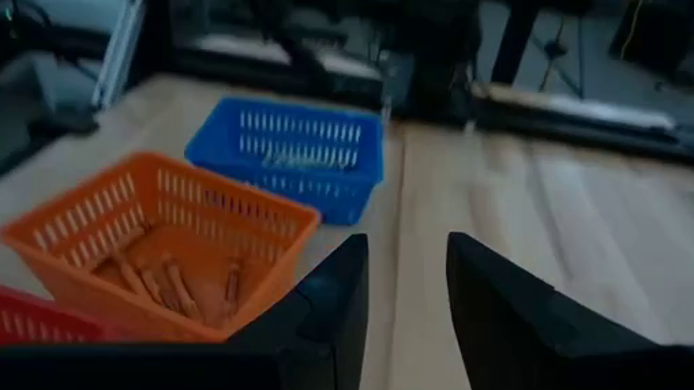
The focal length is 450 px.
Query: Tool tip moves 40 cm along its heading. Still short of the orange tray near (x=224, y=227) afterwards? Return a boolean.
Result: false
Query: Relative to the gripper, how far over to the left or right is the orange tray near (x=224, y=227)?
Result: 11.2 cm left
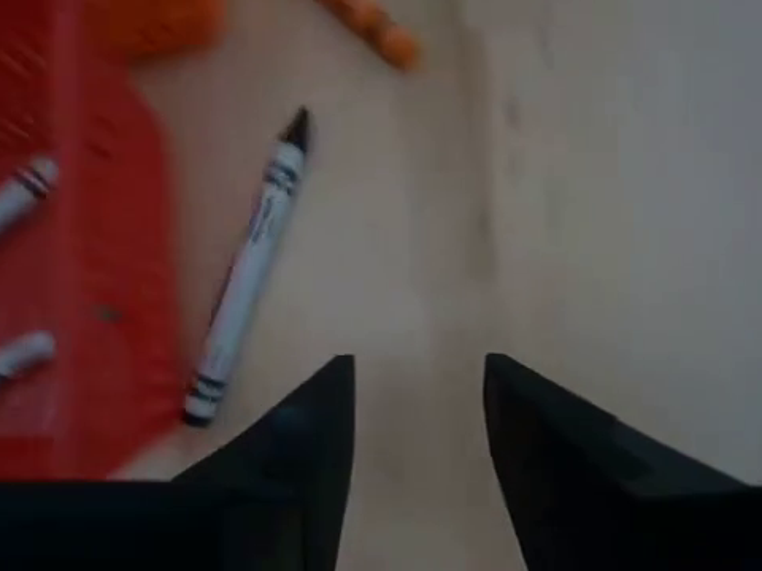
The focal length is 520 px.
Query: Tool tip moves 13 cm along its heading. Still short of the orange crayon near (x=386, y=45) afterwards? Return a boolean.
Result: false
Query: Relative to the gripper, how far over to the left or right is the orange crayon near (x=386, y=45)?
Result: 0.6 cm left
